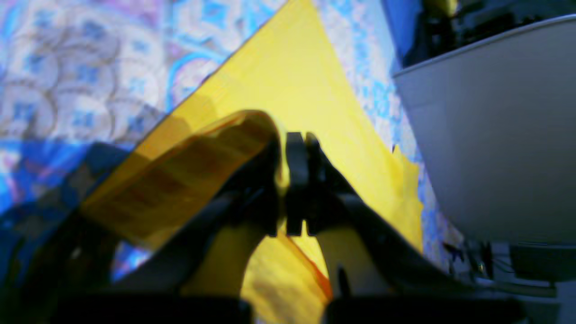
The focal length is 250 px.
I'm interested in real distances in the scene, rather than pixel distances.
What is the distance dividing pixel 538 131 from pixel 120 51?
855 millimetres

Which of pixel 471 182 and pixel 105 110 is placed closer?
pixel 105 110

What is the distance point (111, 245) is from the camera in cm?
15.1

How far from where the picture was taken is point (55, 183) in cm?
14.2

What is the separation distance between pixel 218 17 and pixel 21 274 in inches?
9.98

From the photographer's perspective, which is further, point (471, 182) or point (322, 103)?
point (471, 182)

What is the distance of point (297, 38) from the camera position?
13.93 inches

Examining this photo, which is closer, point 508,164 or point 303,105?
point 303,105

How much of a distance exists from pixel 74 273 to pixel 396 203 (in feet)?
1.837

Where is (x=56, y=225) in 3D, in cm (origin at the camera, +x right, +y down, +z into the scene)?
(-13.8, 3.6, 14.0)

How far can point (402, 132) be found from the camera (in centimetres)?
68.2

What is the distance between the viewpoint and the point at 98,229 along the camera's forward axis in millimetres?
148

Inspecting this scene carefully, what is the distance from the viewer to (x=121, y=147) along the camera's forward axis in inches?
6.68

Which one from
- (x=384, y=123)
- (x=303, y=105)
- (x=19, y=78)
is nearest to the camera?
(x=19, y=78)

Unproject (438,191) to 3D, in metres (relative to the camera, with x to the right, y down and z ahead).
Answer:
(0.505, 0.094, 0.851)

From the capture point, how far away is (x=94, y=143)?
159 millimetres

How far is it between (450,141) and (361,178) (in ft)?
1.496

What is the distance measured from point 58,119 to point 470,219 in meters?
1.078

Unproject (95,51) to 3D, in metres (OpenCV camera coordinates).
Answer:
(-0.136, -0.078, 0.166)

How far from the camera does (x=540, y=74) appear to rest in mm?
536

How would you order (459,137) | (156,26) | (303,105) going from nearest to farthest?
(156,26) → (303,105) → (459,137)

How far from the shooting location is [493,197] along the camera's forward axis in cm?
77.3

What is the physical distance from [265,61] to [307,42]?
115mm
